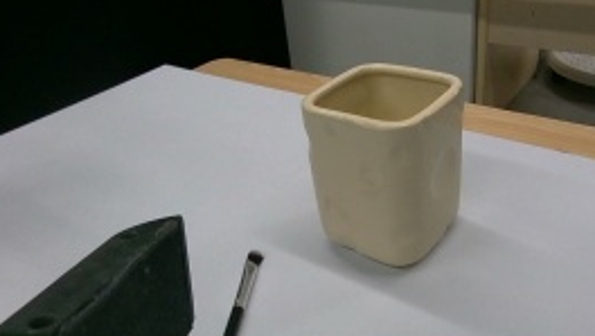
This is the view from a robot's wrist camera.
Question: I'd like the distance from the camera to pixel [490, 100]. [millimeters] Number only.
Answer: 1658

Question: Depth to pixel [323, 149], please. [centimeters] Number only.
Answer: 29.4

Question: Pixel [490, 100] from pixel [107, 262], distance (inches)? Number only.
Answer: 68.8

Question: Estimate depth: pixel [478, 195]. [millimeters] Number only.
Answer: 366

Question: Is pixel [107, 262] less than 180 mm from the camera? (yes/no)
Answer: Yes.

